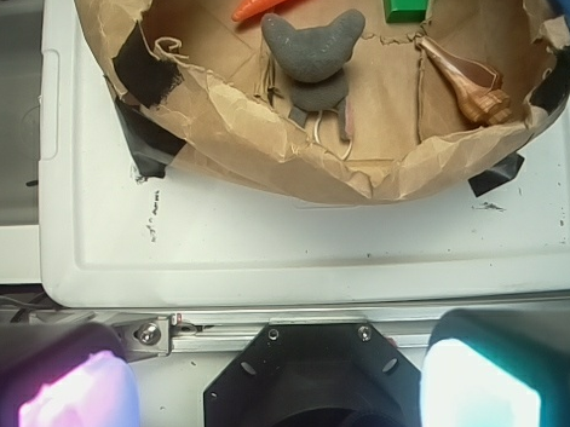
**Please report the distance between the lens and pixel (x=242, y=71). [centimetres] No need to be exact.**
About 28 cm

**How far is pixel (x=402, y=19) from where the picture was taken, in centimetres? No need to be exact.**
About 28 cm

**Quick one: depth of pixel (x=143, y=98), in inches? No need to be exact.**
About 7 in

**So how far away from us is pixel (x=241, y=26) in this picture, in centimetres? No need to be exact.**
About 28 cm

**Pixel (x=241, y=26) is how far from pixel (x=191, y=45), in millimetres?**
About 39 mm

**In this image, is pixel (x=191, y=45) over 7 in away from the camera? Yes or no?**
Yes

